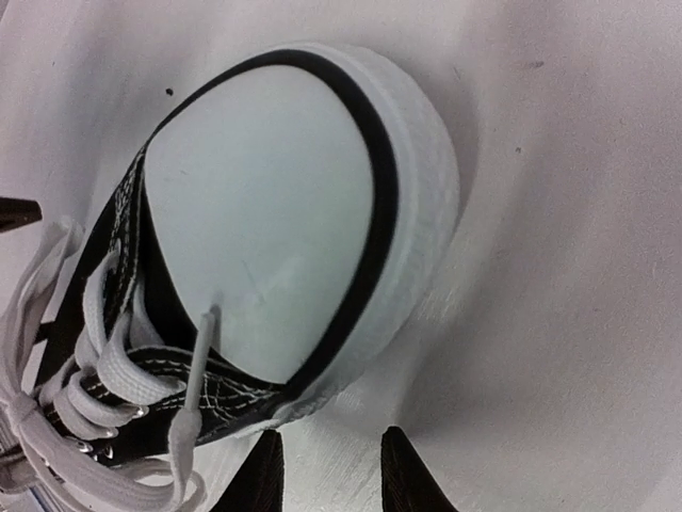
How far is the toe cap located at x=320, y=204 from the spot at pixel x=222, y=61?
0.09 m.

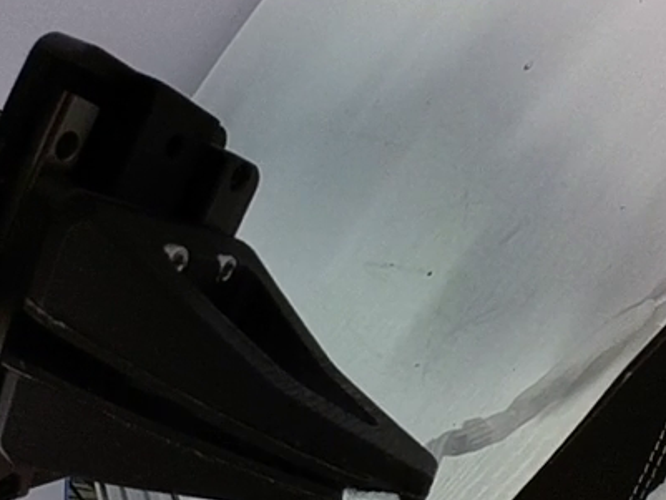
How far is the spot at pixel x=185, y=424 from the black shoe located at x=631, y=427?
0.12 m.

